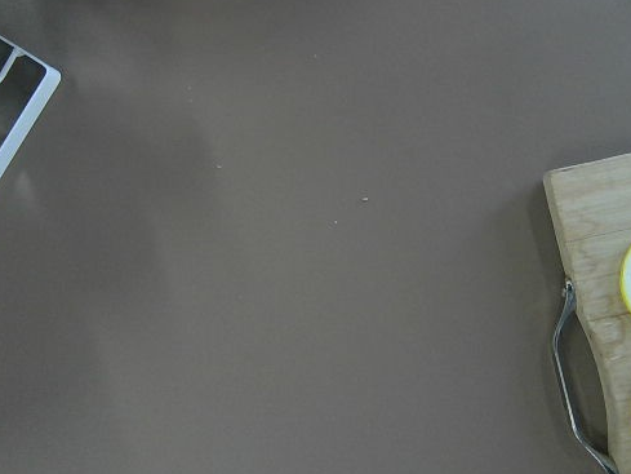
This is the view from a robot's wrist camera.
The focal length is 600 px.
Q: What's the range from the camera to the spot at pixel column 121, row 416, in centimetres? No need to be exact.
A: about 37 cm
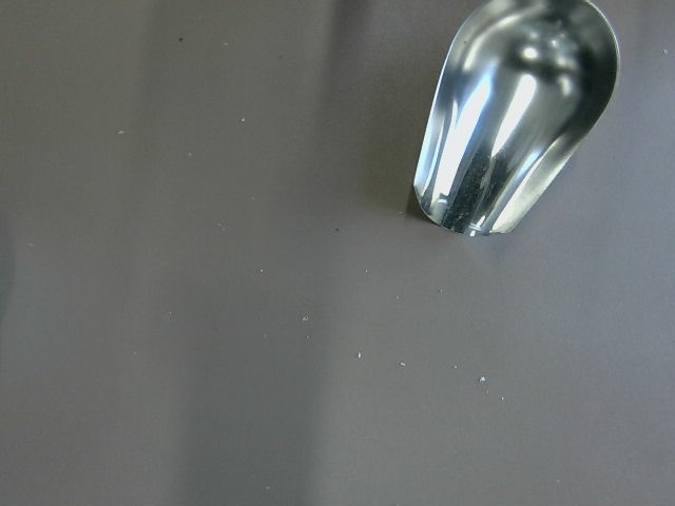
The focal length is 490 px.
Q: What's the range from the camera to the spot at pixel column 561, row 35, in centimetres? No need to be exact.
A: about 28 cm
